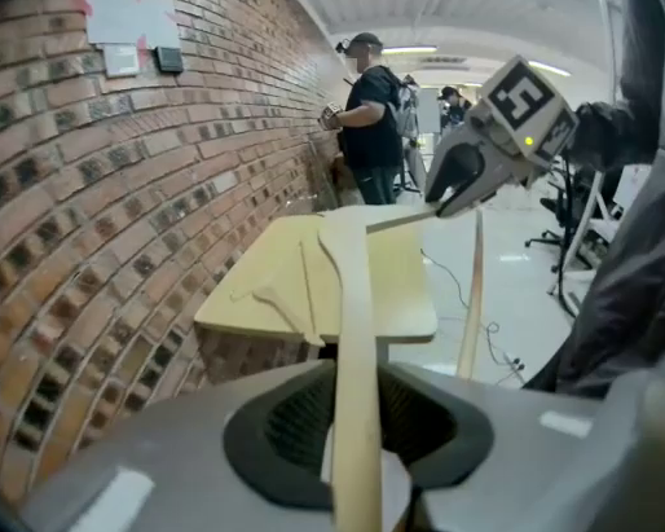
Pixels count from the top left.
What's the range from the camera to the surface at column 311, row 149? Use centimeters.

133.5 cm

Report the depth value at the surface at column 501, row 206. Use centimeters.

200.7 cm

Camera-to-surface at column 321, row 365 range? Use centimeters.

10.0 cm

